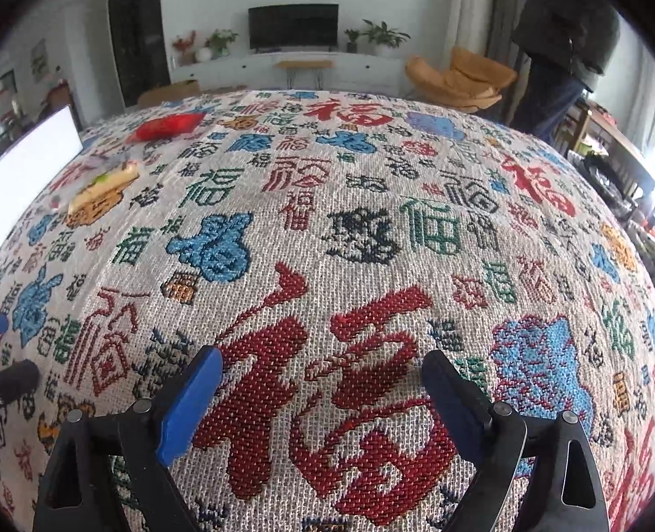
Operator: Which is closer to where the photo was taken from, the surface at [317, 361] or the surface at [436, 402]?
Robot: surface at [436, 402]
Operator: Using depth, how far is the surface at [410, 302] from the surface at [378, 216] (mm)?
Robot: 63
Operator: Tell me the distance from the viewpoint to the surface at [136, 293]. (Unit: mm)
Robot: 129
Operator: What depth does the camera see the surface at [97, 331] at (mm)?
Robot: 110
Operator: Next, the distance between the surface at [334, 456] and the surface at [136, 293]. (Unit: mm)
Robot: 136
Operator: Could you estimate how far the surface at [334, 456] is from the camera (mm)?
Robot: 87
